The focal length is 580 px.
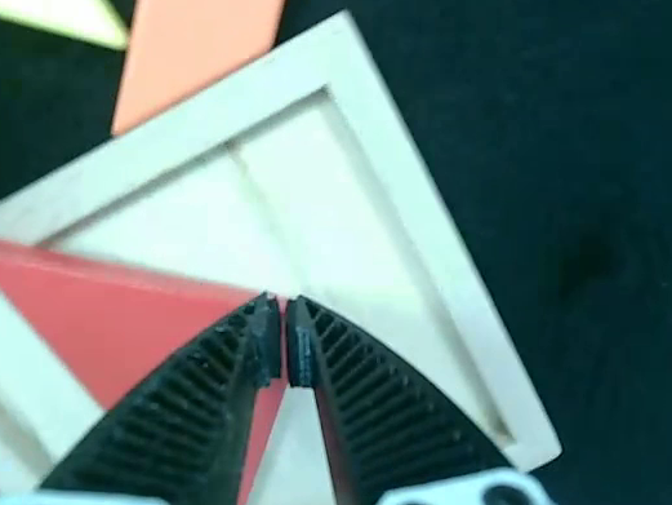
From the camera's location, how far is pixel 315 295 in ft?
0.464

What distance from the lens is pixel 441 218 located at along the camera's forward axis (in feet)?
0.453

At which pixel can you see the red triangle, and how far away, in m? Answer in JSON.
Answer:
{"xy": [112, 335], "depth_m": 0.128}

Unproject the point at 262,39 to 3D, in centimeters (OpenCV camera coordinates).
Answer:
(-1.5, -4.3, 11.8)

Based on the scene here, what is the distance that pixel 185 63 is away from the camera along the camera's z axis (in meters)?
0.117

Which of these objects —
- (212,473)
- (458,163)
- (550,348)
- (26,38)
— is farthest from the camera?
(550,348)

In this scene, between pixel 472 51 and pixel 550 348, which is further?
pixel 550 348

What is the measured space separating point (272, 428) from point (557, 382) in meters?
0.078

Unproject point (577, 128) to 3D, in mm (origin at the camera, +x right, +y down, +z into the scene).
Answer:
(57, -29, 140)

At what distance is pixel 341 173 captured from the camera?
0.430 ft

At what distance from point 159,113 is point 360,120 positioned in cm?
4.2

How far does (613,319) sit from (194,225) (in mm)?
112

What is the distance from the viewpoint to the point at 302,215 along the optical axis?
0.440 feet

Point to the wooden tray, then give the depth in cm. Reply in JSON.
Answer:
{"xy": [435, 257], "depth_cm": 14.1}

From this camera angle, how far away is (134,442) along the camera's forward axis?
8.7cm

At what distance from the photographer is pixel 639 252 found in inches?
6.05

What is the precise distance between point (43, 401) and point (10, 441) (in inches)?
0.45

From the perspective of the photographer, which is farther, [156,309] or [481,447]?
[156,309]

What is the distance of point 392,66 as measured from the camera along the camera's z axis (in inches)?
5.06
